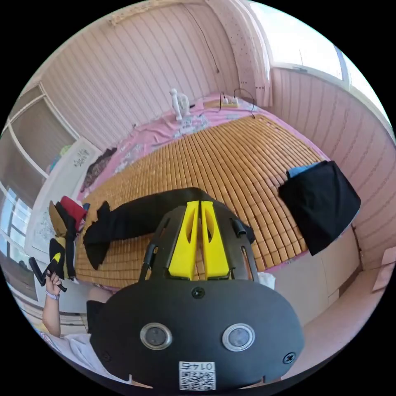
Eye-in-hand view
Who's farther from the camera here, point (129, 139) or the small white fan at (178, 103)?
Point (129, 139).
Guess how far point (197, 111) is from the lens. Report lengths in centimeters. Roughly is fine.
Roughly 91 cm.
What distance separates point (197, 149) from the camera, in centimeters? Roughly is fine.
Roughly 57 cm.
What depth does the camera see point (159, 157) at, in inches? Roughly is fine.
Roughly 26 in.
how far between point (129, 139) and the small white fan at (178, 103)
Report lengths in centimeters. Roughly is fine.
Roughly 78 cm.
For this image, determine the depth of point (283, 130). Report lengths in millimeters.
Roughly 467 mm.
